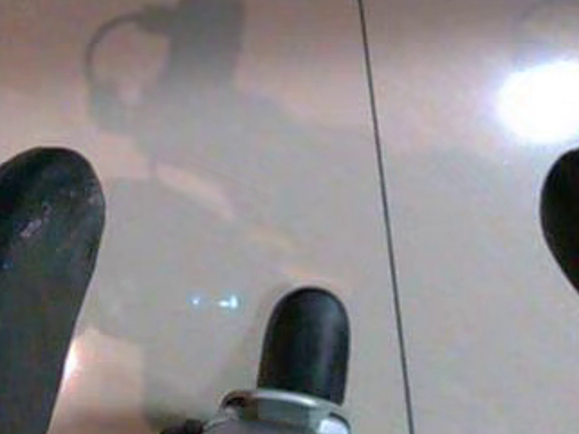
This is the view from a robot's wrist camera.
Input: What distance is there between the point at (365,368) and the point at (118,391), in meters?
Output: Just about 0.21 meters.
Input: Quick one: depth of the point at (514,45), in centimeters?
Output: Maybe 62 centimeters.
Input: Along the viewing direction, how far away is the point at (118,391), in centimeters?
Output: It's 64 centimeters away.
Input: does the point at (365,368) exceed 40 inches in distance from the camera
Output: no
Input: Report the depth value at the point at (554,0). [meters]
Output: It's 0.62 meters away.
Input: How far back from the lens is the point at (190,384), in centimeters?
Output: Looks like 64 centimeters.
